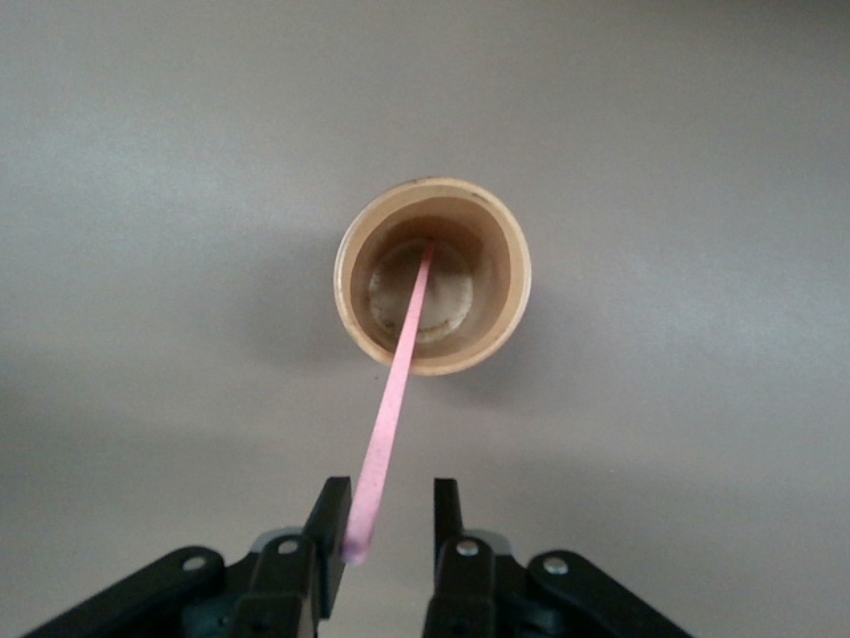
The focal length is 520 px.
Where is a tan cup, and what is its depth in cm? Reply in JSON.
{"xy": [480, 282], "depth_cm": 30.5}
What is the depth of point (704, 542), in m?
0.350
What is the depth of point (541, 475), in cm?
34.2
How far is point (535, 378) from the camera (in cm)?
34.2
